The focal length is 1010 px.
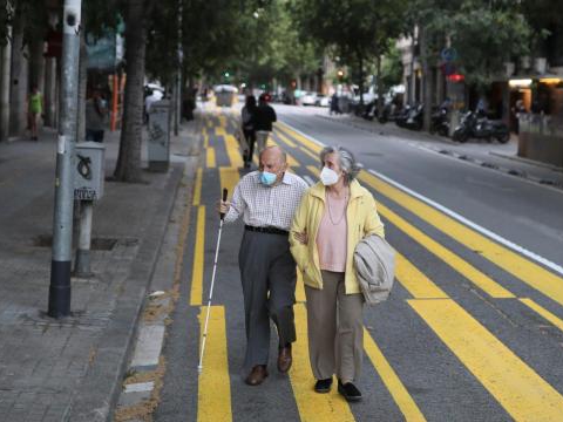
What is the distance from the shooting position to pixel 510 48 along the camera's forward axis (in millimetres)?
41649

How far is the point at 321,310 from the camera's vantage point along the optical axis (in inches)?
264

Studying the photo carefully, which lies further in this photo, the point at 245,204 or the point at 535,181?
the point at 535,181

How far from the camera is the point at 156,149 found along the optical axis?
22.6 m

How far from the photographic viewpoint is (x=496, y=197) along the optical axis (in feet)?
64.5

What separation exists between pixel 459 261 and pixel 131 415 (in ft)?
21.7

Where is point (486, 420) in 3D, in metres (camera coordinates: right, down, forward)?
(1.29, 1.32, 6.34)

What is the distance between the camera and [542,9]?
25.7 meters

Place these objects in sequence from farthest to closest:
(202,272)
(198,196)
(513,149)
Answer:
(513,149), (198,196), (202,272)

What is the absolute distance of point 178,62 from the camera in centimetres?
2654

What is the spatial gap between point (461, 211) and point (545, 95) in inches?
1231

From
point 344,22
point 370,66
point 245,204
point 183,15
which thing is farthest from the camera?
point 370,66

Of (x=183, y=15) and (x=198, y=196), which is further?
(x=183, y=15)

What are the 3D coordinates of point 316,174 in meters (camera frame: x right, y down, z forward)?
(0.82, -0.88, 23.94)

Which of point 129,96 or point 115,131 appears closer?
point 129,96

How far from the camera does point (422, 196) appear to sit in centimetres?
1956

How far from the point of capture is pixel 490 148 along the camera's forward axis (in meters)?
37.0

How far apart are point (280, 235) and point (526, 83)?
42706mm

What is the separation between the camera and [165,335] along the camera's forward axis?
8.48 metres

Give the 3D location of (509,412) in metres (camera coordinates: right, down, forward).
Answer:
(1.48, 1.31, 6.52)

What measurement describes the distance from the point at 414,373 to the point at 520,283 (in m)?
3.87

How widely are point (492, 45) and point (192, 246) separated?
3063cm

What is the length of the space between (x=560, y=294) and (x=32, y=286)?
5.28 meters
